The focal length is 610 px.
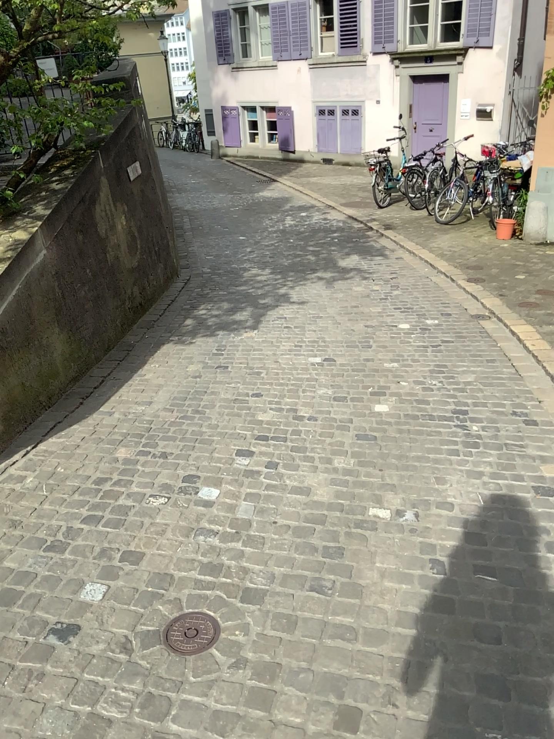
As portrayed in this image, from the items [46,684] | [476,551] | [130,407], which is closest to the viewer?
[46,684]

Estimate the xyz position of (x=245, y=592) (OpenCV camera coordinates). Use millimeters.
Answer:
(-108, 818, 2176)

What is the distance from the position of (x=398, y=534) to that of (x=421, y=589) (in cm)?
32

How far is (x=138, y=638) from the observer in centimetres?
197

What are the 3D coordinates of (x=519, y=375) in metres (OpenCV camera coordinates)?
(1.66, 0.09, 4.16)

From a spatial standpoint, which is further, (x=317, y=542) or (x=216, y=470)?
(x=216, y=470)

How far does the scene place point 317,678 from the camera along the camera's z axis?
1.82 meters

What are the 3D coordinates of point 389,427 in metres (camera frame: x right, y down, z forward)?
(0.63, 0.36, 3.40)

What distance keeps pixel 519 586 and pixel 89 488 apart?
185cm

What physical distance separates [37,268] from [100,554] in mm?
1948

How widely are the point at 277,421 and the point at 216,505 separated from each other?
89cm

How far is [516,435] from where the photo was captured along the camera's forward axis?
10.9 ft

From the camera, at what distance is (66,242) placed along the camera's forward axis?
4129mm

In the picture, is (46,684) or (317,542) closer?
(46,684)

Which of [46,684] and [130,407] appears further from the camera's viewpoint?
[130,407]

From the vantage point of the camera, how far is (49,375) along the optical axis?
3.66 m

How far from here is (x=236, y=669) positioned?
1.85 metres

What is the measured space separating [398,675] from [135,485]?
4.83 ft

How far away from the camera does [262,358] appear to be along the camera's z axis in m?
4.48

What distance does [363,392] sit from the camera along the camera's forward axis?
12.6ft

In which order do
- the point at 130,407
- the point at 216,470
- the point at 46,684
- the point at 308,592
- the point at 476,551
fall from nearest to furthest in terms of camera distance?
the point at 46,684 → the point at 308,592 → the point at 476,551 → the point at 216,470 → the point at 130,407

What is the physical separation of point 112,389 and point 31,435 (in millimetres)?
726

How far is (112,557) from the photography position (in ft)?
7.71
